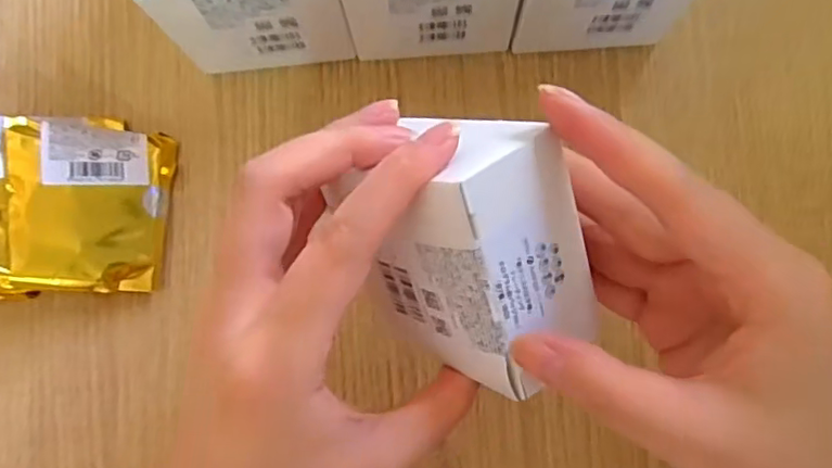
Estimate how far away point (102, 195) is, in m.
0.286
